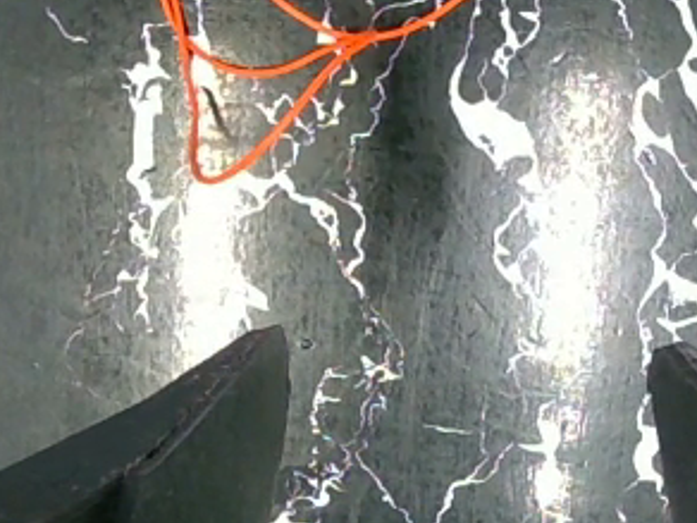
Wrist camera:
What's the depth of the surface at <640, 91> in this frame, in centimetres? -> 26.6 cm
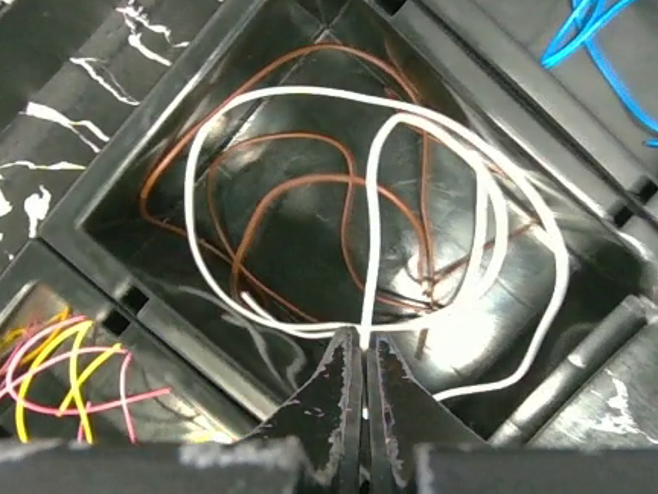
What's the depth of the surface at <483, 194> in this frame, in centimetres? -> 23.5 cm
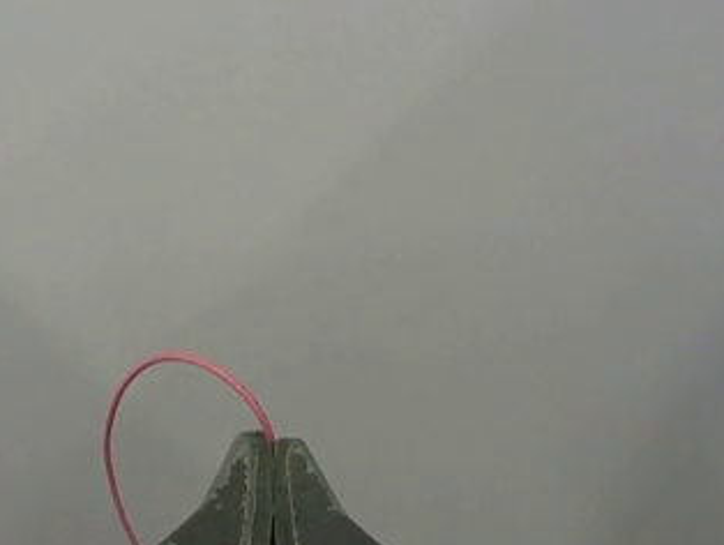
What's the depth of the surface at <453, 21> in this frame, in centimetres? -> 65.5 cm
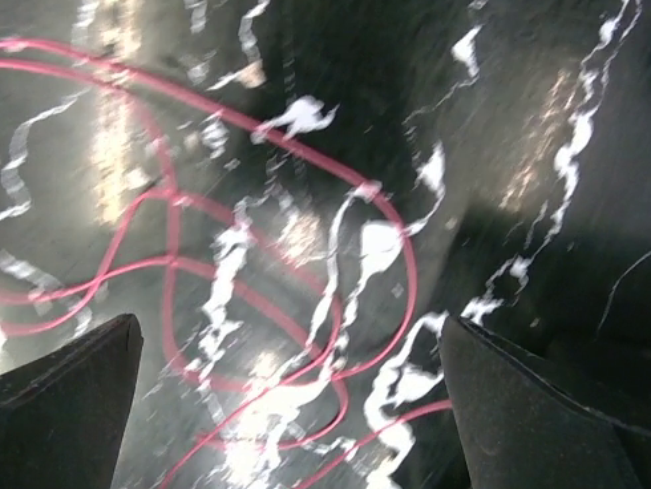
What's the depth of the surface at <32, 144> in this frame, in centimetres? -> 15.4 cm
